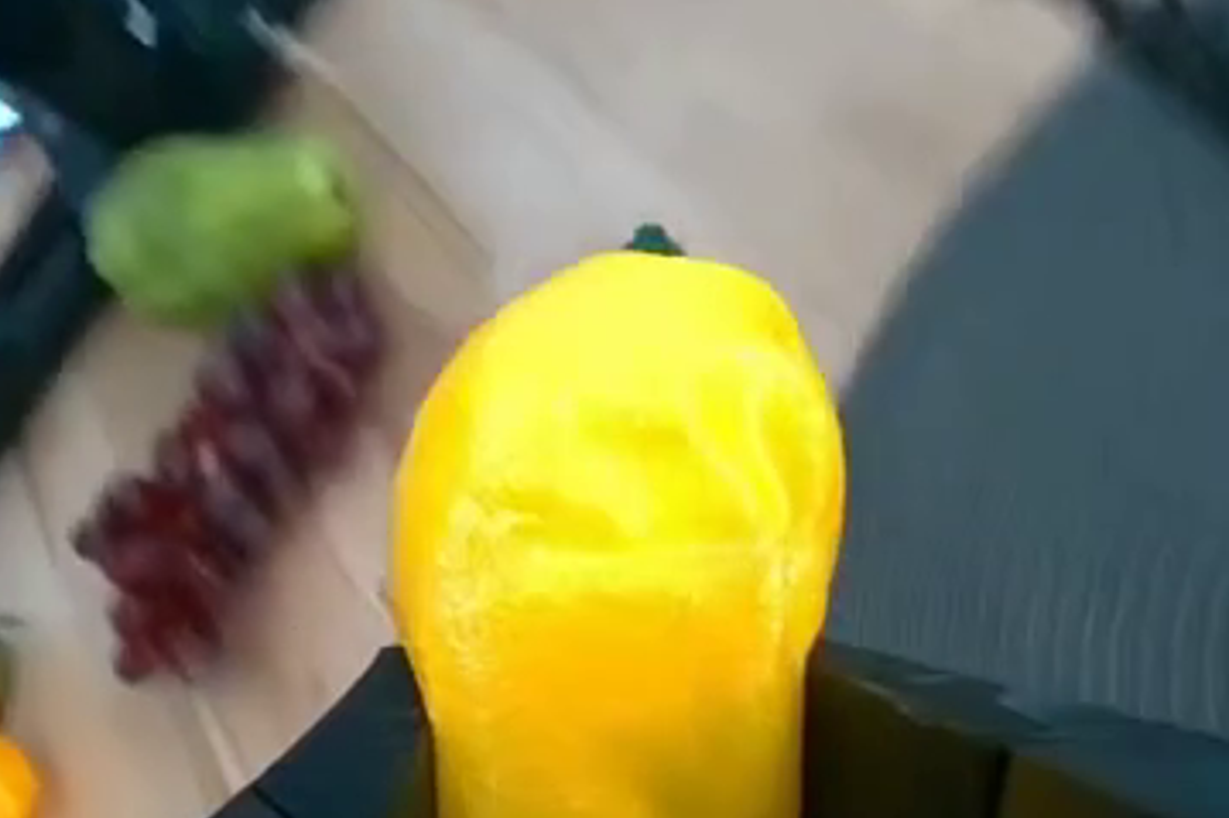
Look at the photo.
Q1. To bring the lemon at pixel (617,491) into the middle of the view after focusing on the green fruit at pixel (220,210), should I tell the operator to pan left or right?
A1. right

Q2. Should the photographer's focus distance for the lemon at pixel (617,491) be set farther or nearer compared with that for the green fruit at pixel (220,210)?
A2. nearer

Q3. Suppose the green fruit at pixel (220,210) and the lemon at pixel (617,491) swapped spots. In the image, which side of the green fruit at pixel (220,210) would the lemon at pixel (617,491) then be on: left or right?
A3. left

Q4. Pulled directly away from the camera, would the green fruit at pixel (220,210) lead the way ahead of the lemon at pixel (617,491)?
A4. yes

